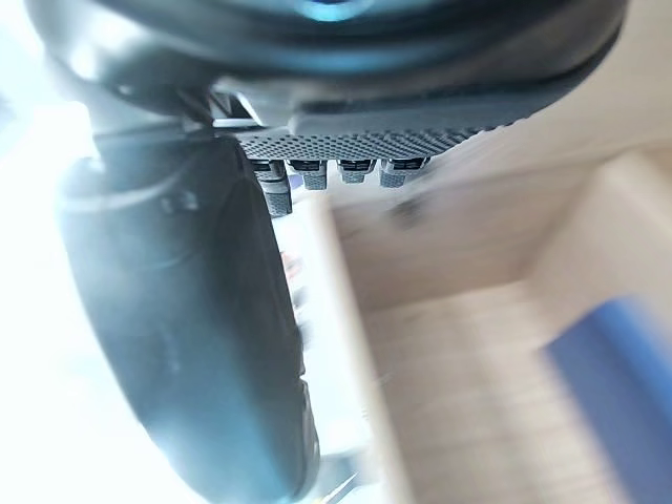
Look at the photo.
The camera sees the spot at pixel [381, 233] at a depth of 43.4 centimetres.
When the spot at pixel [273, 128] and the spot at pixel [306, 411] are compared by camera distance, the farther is the spot at pixel [306, 411].
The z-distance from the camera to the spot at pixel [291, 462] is 8.0 centimetres.
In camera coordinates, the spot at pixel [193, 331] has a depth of 5.7 centimetres.
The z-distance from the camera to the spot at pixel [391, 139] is 7.0 centimetres.
